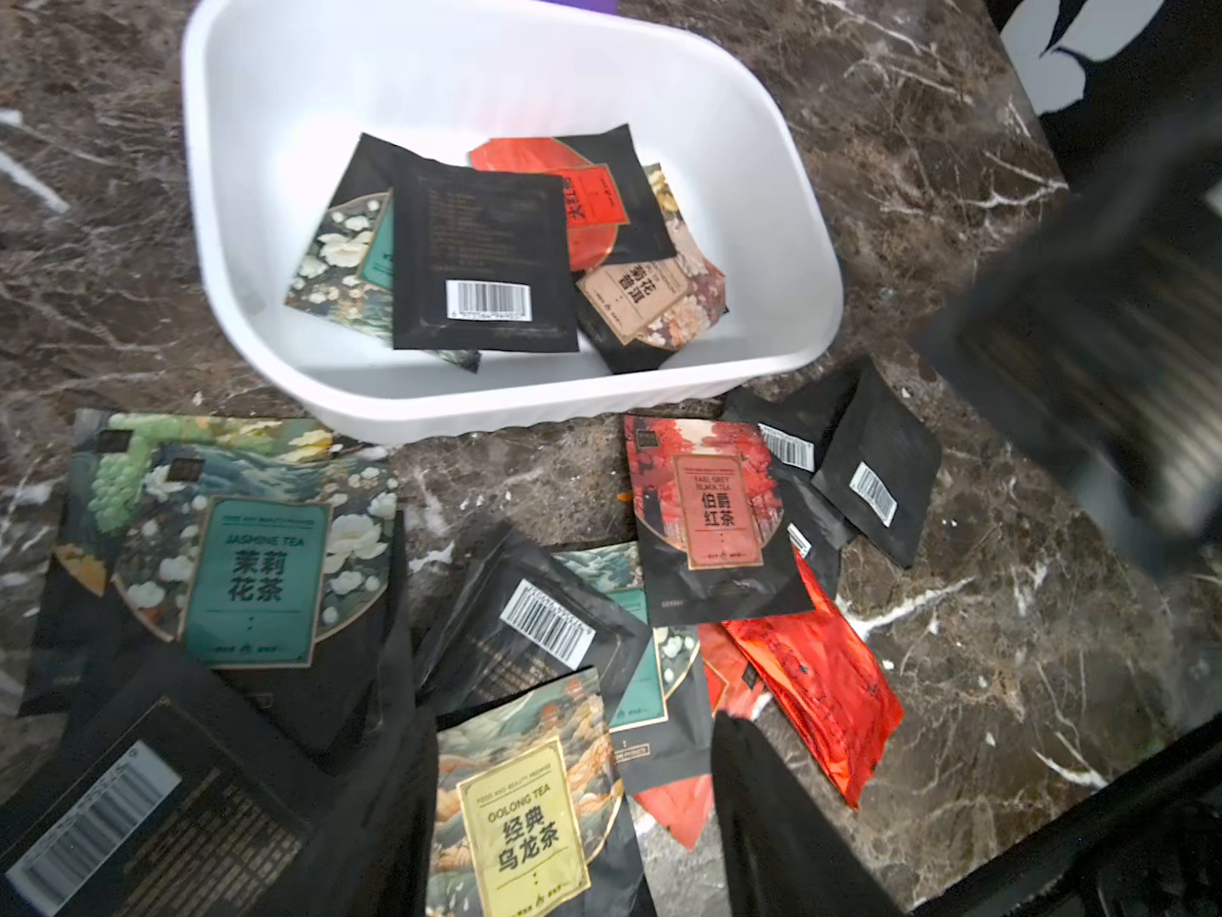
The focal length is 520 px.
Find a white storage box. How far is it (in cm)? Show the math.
Location: (260, 177)
Endpoints: (193, 222), (824, 222)
Apparent size = 824 - 193 = 631 px
True size ≈ 24.4 cm
Distance from the camera = focal length * true size / apparent size = 520 * 24.4 / 631 = 20.1 cm
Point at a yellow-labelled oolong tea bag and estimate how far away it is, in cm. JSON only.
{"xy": [524, 823], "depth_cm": 17.9}
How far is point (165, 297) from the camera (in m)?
0.195
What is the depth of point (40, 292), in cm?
18.1
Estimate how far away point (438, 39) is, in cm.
21.3
